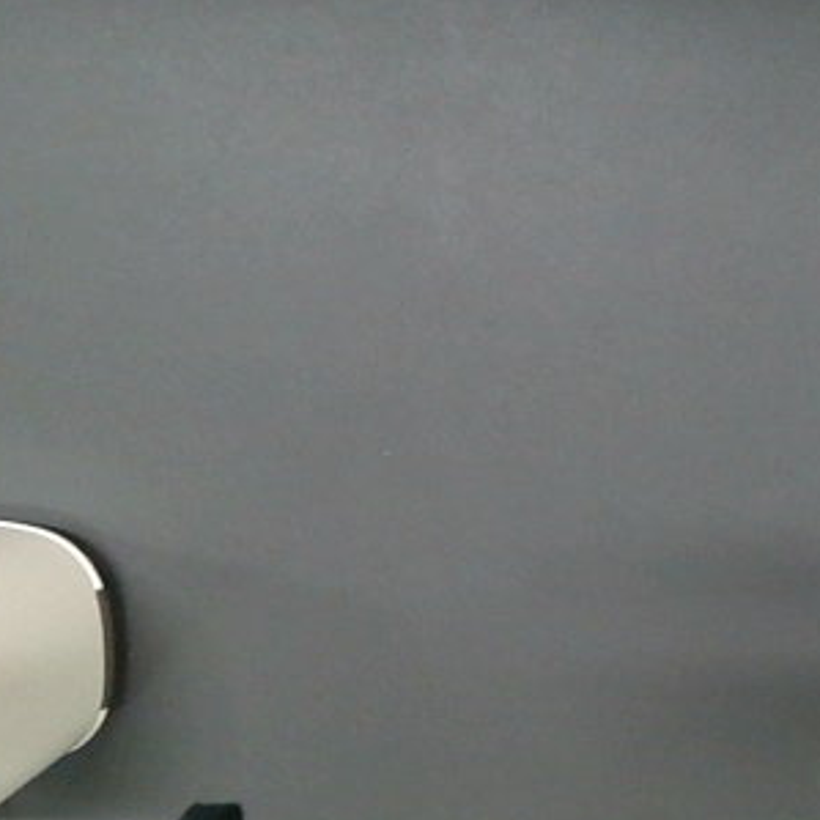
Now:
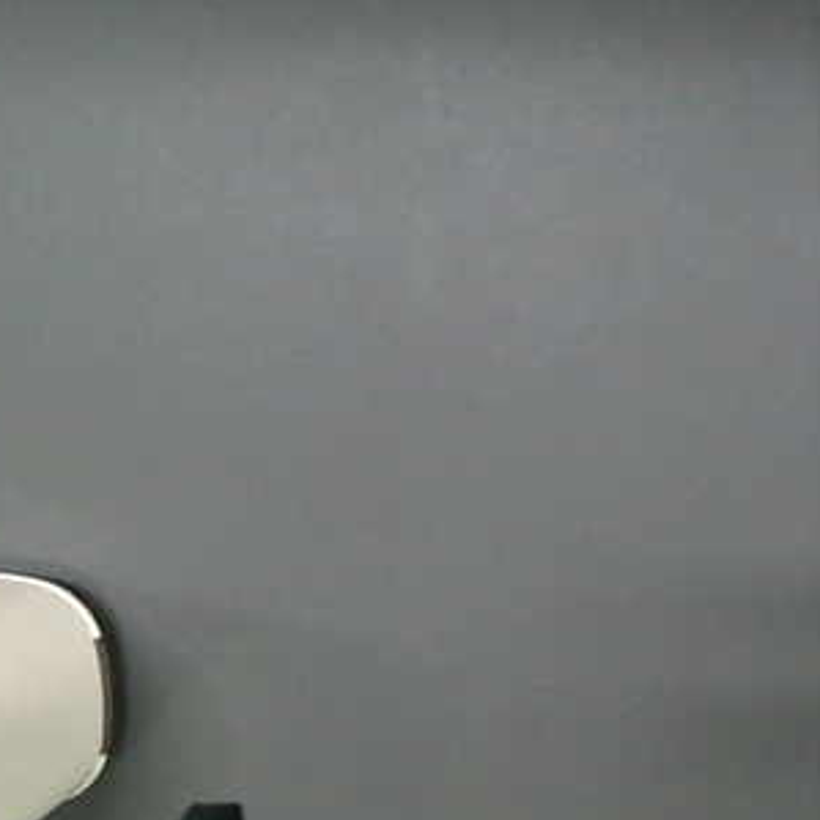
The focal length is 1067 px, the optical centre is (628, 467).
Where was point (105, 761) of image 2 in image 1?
[106, 714]
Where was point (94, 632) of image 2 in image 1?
[96, 583]
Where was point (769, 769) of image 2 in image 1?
[784, 741]
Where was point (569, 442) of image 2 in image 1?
[590, 402]
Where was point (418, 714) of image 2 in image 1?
[427, 676]
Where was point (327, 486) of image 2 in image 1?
[339, 441]
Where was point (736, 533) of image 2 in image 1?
[760, 500]
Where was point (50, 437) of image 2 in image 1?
[53, 381]
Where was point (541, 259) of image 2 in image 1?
[568, 210]
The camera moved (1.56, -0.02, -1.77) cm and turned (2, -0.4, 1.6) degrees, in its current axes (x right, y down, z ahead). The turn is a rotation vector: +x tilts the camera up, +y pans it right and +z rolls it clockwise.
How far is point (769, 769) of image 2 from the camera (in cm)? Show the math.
Match in image 1: (784, 741)
Lens distortion: small
Corrected for the turn = (784, 741) rotated by (-2, 0.4, -1.6) degrees = (801, 777)
Shift in x = 801 - 769 = 32 px
Pixels from centre = 801 - 628 = 173 px
Depth = (focal length · move right - pixels from centre · move ahead) / shift = (1067 · 1.56 - 173 · (-1.77)) / 32 = (1664.52 - (-306.21)) / 32 = 1970.73 / 32 = 61.6 cm
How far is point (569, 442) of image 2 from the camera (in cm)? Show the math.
Match in image 1: (590, 402)
Lens distortion: small
Corrected for the turn = (590, 402) rotated by (-2, 0.4, -1.6) degrees = (596, 440)
Shift in x = 596 - 569 = 27 px
Pixels from centre = 596 - 628 = -32 px
Depth = (focal length · move right - pixels from centre · move ahead) / shift = (1067 · 1.56 - (-32) · (-1.77)) / 27 = (1664.52 - 56.64) / 27 = 1607.88 / 27 = 59.6 cm
